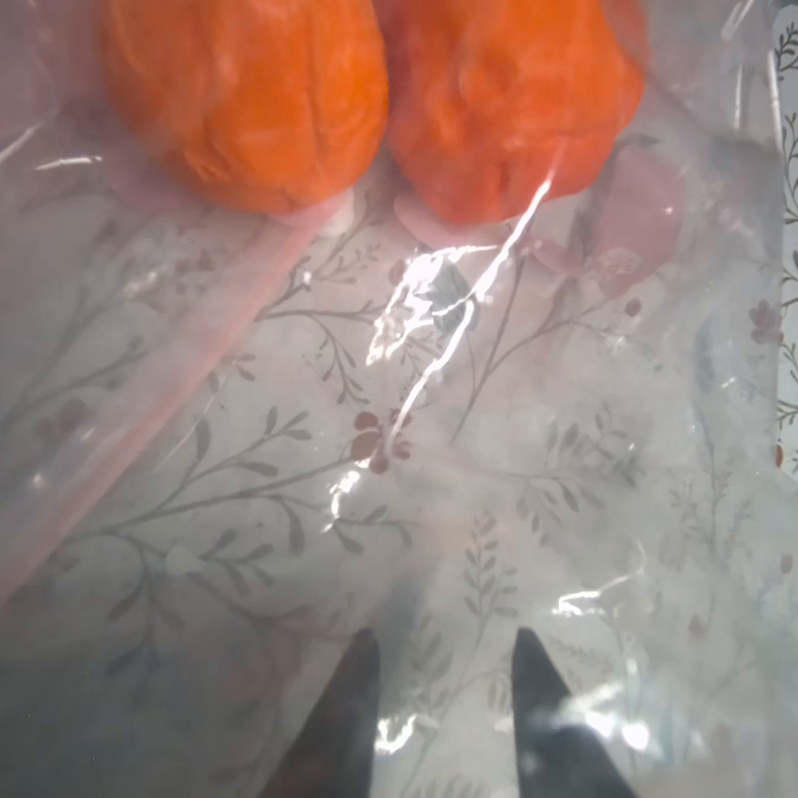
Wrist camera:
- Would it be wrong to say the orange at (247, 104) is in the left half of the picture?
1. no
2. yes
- 1
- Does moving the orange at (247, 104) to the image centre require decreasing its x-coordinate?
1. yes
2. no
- 2
